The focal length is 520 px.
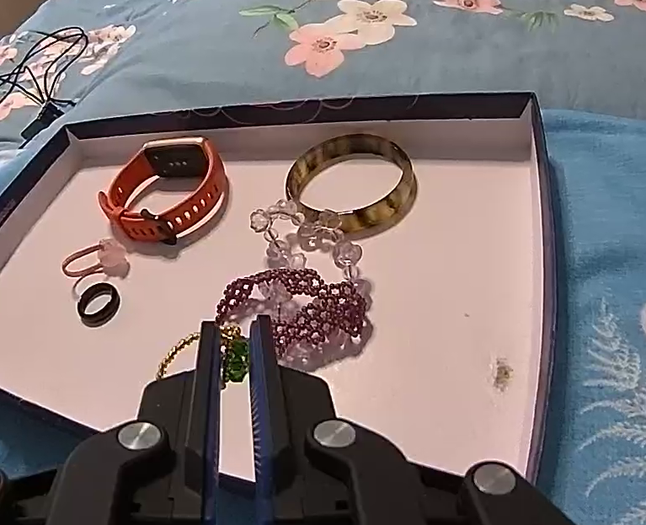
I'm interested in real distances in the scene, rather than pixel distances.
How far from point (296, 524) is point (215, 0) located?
2.126 feet

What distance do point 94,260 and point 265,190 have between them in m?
0.100

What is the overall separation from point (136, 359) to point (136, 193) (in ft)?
0.389

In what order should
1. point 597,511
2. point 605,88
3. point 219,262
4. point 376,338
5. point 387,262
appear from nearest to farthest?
point 597,511 → point 376,338 → point 387,262 → point 219,262 → point 605,88

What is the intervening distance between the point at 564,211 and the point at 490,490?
0.544 ft

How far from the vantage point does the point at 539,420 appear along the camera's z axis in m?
0.133

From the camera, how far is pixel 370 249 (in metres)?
0.221

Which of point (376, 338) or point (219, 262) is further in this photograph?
point (219, 262)

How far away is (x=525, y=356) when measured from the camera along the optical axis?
17.2 cm

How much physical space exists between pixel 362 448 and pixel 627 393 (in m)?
0.123

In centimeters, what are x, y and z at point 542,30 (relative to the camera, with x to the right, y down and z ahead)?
(23.1, -22.2, 45.2)

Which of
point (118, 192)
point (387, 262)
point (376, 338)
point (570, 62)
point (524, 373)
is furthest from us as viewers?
point (570, 62)

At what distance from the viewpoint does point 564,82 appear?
14.89 inches

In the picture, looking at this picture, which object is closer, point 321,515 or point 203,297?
point 321,515

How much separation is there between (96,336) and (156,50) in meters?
0.439

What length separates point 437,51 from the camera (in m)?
0.439

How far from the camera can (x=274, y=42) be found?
0.487 meters

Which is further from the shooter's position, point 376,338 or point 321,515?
point 376,338

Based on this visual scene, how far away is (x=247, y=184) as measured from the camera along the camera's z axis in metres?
0.269

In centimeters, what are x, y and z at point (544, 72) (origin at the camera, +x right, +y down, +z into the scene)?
(19.4, -15.2, 39.0)

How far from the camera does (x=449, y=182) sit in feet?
0.777

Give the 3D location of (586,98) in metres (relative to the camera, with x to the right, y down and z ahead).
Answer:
(0.217, -0.122, 0.363)

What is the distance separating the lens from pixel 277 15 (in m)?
0.518
